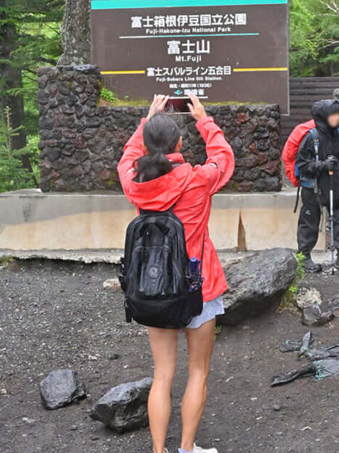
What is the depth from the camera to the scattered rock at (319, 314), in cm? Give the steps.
Opposite edges: (301, 316), (334, 316)
Physical size across the view ≈ 32.1 cm
Apparent size = 334 − 301 = 33 px
Focal length ≈ 700 px
Distance = focal length × physical size / apparent size = 700 × 32.1 / 33 = 680.9 cm
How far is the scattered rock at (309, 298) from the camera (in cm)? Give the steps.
Opposite edges: (293, 299), (321, 299)
Physical size across the view ≈ 29.4 cm
Apparent size = 321 − 293 = 28 px
Distance = focal length × physical size / apparent size = 700 × 29.4 / 28 = 735.0 cm
